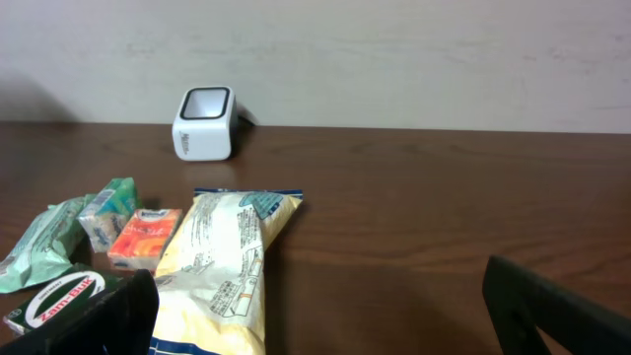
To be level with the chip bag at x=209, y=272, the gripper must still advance 0.13 m.
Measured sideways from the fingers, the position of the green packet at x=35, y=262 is 0.26 m to the left.
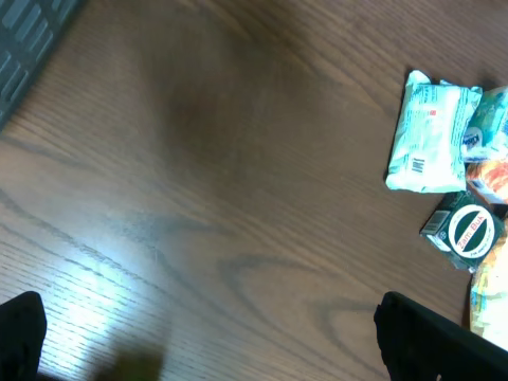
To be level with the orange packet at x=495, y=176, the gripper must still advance 0.25 m.
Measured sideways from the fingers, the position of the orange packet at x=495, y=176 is 0.30 m to the right.
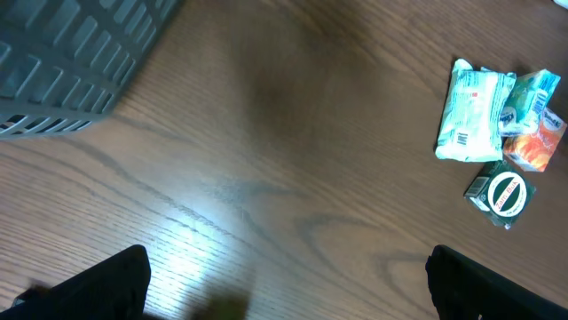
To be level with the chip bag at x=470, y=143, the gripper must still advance 0.25 m.
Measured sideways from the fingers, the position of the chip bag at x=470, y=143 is 0.22 m to the right.
